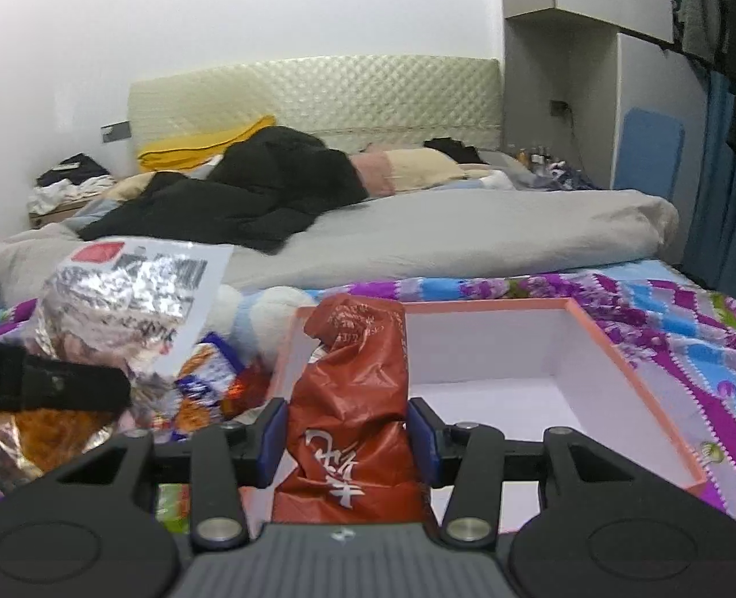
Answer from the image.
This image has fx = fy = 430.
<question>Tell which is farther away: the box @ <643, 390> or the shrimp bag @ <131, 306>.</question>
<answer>box</answer>
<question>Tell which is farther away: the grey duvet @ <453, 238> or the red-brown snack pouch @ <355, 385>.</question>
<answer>grey duvet</answer>
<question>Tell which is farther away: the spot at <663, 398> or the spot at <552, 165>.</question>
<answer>spot at <552, 165></answer>
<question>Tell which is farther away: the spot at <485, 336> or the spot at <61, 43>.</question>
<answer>spot at <61, 43></answer>
